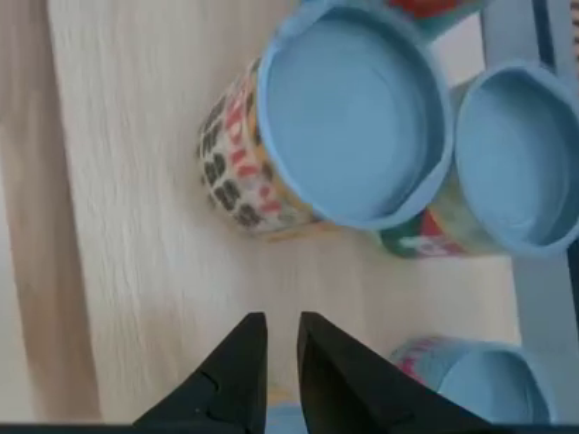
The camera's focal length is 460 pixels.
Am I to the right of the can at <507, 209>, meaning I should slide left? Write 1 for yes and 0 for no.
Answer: 0
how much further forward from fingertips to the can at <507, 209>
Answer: The can at <507, 209>: 0.050 m.
